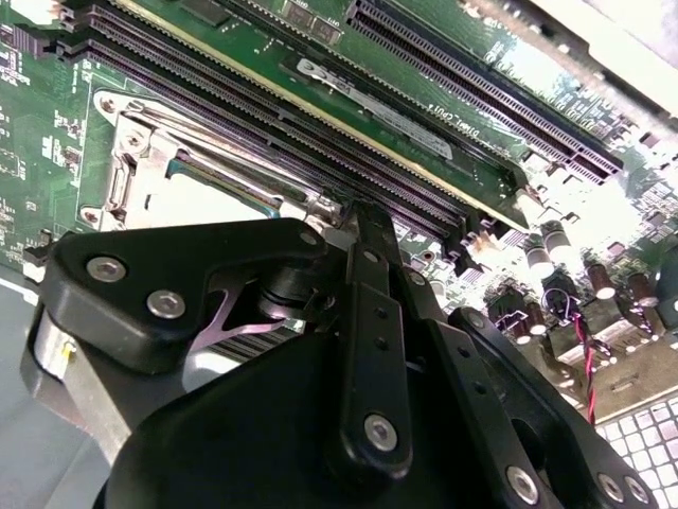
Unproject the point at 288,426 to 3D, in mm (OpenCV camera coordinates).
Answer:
(-8, 28, 67)

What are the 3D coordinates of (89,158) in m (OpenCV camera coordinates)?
(-0.094, -0.035, 0.158)

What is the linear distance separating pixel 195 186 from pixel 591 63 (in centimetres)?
12.9

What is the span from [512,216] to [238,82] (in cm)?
8.9

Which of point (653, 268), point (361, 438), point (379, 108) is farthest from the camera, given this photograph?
point (653, 268)

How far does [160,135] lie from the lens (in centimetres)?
14.2

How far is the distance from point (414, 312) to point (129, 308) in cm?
6.8

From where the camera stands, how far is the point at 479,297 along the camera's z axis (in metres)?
0.177

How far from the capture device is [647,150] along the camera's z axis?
12.7 centimetres

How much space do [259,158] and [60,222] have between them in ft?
0.342

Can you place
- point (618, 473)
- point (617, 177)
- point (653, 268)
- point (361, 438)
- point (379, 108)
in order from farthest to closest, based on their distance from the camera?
1. point (653, 268)
2. point (617, 177)
3. point (379, 108)
4. point (618, 473)
5. point (361, 438)

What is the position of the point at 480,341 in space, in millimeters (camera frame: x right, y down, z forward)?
(39, 25, 113)

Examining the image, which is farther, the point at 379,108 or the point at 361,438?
the point at 379,108

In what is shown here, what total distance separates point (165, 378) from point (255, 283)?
0.040 meters

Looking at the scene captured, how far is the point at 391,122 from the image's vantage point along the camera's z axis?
0.367 feet

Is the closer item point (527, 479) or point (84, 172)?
point (527, 479)

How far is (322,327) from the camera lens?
4.15 inches

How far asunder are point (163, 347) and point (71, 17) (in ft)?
0.324

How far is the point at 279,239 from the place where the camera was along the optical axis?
0.349 ft

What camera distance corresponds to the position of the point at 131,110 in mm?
139

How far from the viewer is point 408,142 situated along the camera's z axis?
4.38 inches

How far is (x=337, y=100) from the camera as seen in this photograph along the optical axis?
4.19 inches

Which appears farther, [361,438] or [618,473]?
[618,473]
